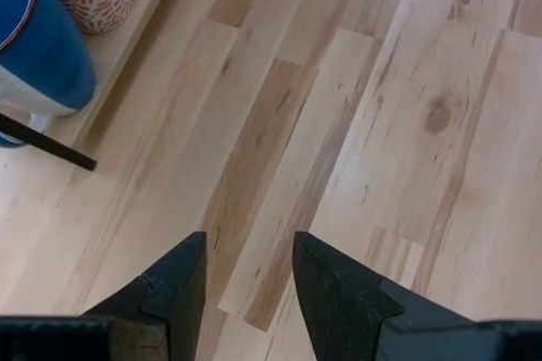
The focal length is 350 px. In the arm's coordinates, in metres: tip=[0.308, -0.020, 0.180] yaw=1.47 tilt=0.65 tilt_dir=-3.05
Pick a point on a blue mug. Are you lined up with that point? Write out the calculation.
Blue mug: at (11, 54)
Where the gripper would land if lowered straight down: (270, 274)
Offset right in the picture: about -0.144 m
Offset up in the picture: about 0.120 m
Picture right, in the arm's axes = (cos(yaw), sin(yaw)) = (cos(1.47), sin(1.47)) = (0.101, 0.995)
Picture up, in the arm's axes = (-sin(yaw), cos(yaw)) = (-0.995, 0.101)
Move = offset right * picture right + offset up * picture up = -0.144 * (0.101, 0.995) + 0.120 * (-0.995, 0.101) = (-0.134, -0.131) m
New position = tip + move = (0.308, -0.020) + (-0.134, -0.131) = (0.174, -0.151) m
Length of the move = sqrt((-0.134)^2 + (-0.131)^2) = 0.187 m
Lined up (within 0.02 m)? 0.187 >= 0.02, so no
